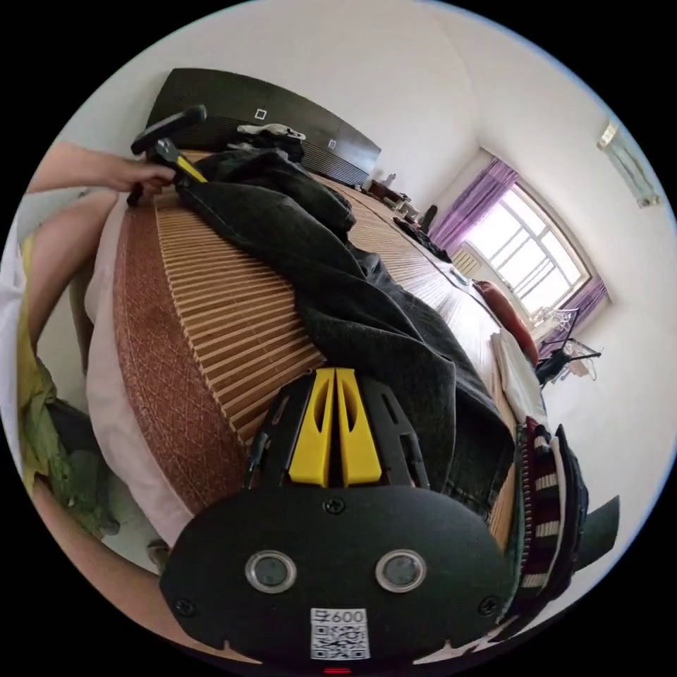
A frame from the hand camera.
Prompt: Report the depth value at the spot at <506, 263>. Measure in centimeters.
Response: 304.5 cm

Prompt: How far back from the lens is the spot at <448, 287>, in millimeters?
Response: 748 mm

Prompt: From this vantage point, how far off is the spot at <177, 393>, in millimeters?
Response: 116 mm

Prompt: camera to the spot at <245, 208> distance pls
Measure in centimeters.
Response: 22.9 cm

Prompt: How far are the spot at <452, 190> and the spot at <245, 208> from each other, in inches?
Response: 190.2 in

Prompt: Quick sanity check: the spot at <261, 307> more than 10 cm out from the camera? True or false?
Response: true

